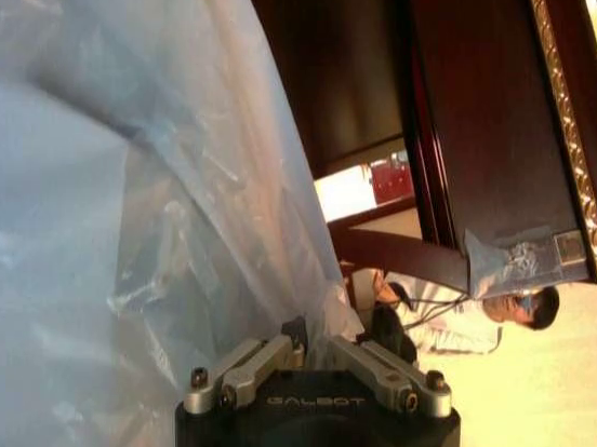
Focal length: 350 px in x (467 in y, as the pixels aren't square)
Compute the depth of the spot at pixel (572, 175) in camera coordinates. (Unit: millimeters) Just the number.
404
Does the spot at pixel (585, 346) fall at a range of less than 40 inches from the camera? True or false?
False
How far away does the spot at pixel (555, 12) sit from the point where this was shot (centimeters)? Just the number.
42
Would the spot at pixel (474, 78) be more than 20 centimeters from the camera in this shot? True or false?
True
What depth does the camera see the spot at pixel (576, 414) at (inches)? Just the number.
76
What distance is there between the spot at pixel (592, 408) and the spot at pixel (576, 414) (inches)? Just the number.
3
